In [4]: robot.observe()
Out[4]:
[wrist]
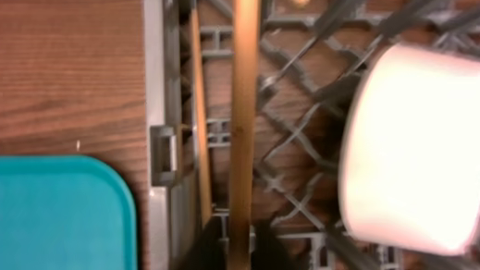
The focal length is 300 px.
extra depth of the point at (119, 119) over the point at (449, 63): 11 cm
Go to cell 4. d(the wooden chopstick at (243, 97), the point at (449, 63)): 12 cm
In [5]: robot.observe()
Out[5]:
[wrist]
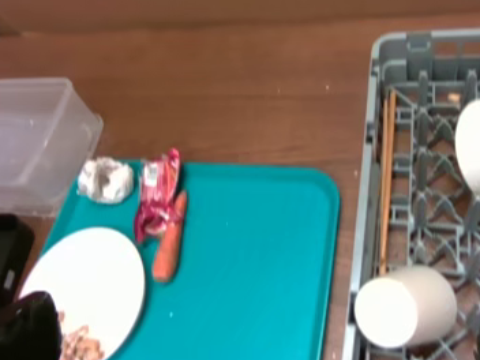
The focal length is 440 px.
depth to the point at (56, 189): 67 cm
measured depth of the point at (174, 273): 58 cm
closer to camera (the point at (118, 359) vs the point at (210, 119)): the point at (118, 359)
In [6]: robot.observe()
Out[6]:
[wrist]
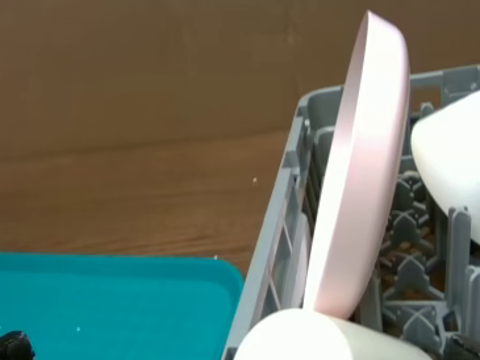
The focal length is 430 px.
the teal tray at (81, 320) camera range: 37 cm
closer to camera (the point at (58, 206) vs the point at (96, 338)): the point at (96, 338)
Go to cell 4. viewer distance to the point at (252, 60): 9 cm
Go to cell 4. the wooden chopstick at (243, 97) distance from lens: 9 cm
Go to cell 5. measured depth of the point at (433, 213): 50 cm
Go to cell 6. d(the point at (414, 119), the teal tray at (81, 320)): 37 cm
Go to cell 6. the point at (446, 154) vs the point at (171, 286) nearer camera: the point at (446, 154)
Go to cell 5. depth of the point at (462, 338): 44 cm
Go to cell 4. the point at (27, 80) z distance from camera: 25 cm
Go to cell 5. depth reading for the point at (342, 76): 66 cm
